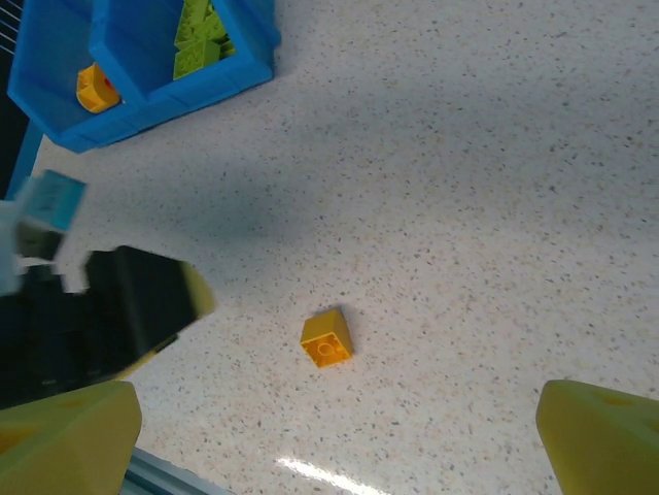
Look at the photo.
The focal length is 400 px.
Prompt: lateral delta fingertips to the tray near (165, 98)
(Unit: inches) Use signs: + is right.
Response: -7

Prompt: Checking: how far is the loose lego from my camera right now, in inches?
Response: 13

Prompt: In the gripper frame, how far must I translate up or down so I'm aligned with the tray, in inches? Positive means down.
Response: -1

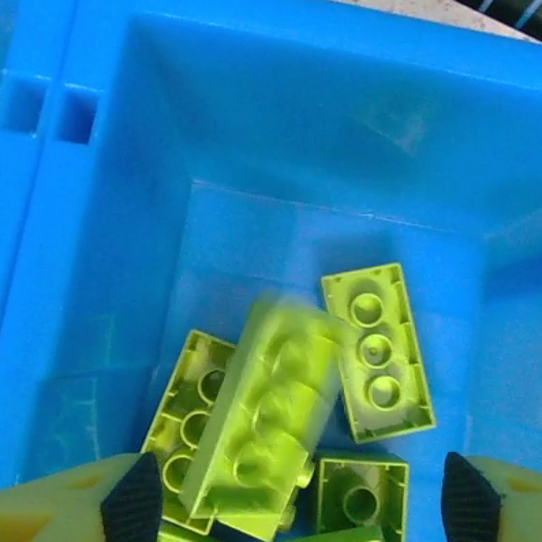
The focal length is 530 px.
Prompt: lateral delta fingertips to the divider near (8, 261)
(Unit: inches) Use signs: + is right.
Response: -2

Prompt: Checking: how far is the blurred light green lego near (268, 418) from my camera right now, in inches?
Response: 6

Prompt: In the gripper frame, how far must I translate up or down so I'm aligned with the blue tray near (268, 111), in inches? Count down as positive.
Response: -2

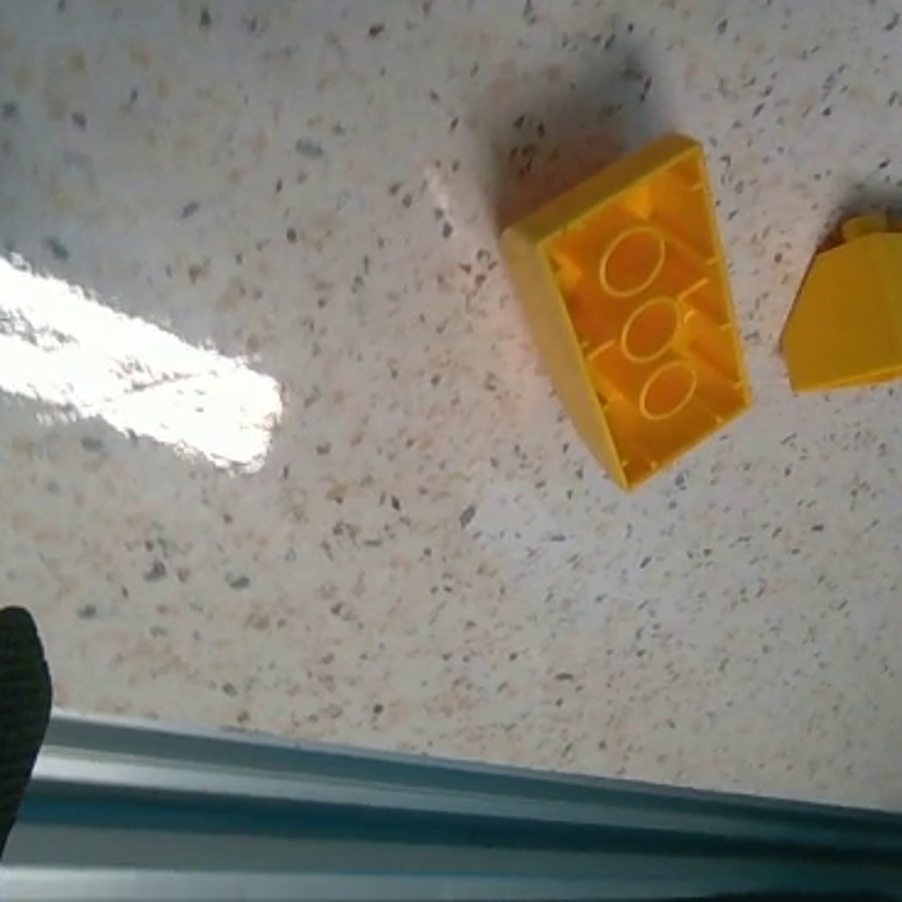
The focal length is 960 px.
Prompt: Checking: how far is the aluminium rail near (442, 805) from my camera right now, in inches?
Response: 10

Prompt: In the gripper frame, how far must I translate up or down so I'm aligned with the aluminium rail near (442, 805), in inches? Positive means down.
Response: 7

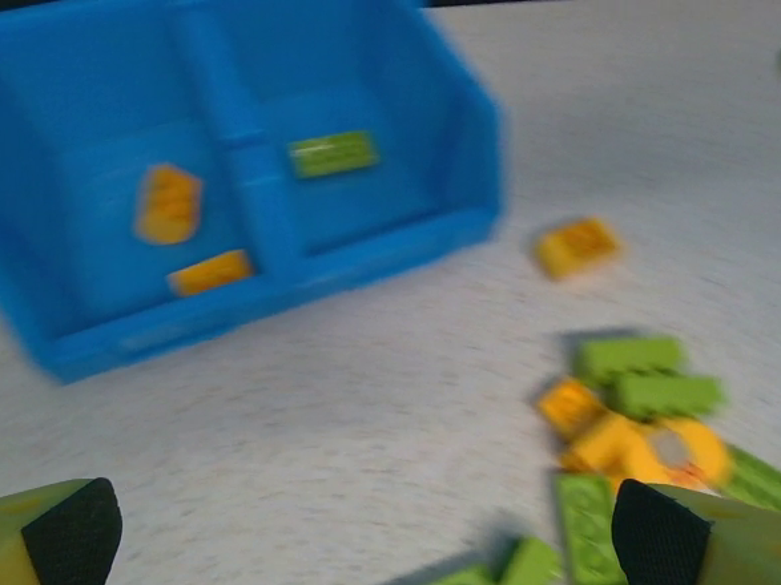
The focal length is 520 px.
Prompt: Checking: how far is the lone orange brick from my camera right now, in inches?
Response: 15

